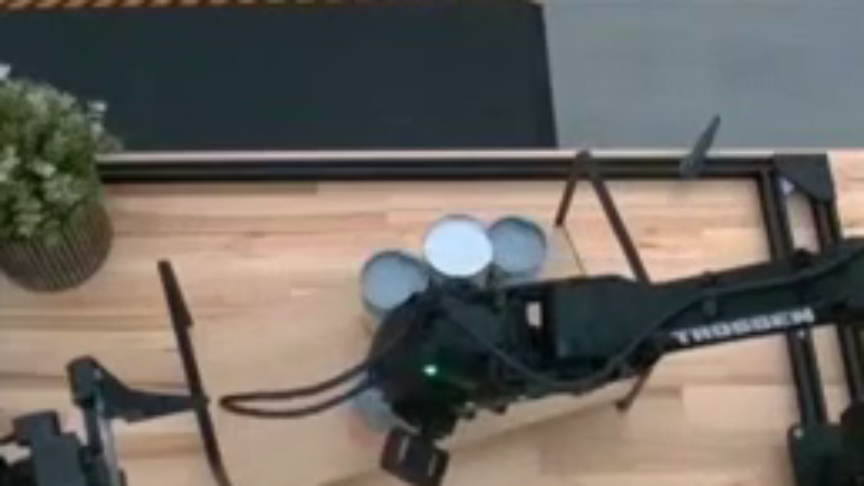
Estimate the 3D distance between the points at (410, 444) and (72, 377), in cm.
26.8
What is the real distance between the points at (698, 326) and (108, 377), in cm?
42.2
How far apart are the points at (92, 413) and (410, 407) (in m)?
0.26
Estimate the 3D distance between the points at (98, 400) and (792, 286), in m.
0.50
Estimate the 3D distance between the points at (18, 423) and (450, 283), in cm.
37.5
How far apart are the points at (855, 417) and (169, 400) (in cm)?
57.7
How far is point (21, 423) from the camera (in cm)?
73.8
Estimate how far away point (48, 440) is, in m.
0.73
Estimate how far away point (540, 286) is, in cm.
77.8
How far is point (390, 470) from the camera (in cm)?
85.9
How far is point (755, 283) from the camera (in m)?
0.70
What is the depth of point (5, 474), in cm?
78.0
